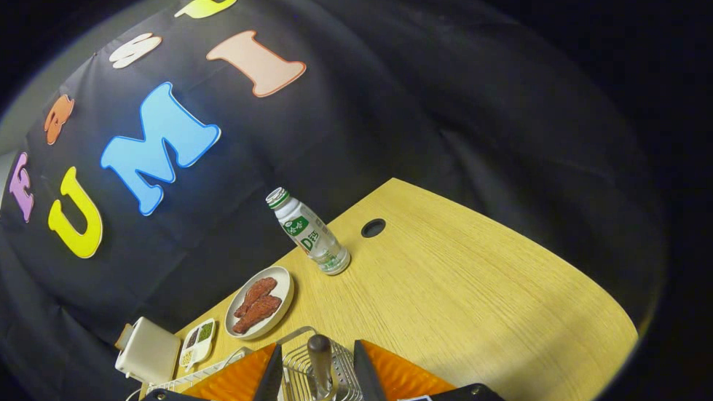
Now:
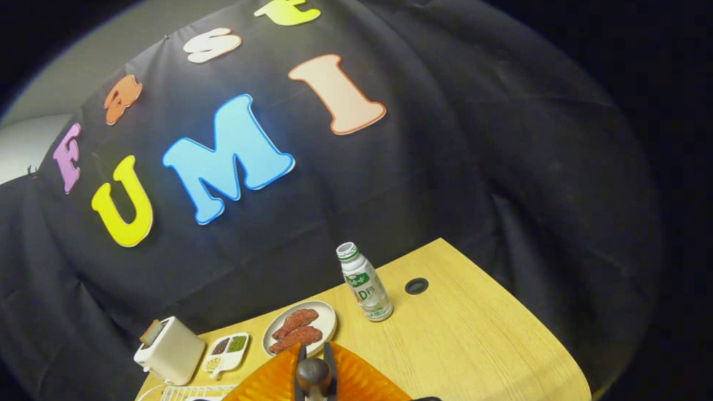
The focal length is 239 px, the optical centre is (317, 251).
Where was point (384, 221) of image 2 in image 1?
[327, 173]
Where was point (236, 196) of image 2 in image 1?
[172, 178]
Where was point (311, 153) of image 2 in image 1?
[237, 120]
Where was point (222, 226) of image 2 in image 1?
[166, 212]
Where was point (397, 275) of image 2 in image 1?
[351, 221]
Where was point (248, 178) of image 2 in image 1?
[179, 157]
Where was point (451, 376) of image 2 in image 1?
[432, 323]
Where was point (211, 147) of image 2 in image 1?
[141, 138]
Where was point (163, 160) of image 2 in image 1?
[101, 163]
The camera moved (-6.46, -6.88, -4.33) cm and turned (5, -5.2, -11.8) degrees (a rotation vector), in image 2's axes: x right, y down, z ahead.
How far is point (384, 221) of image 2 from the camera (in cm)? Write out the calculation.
Match in image 1: (327, 173)
Lens distortion: too large to triangulate
Estimated depth ≈ 63.3 cm
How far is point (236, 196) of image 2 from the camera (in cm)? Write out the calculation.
Match in image 1: (172, 178)
Lens distortion: too large to triangulate
Estimated depth ≈ 61.9 cm
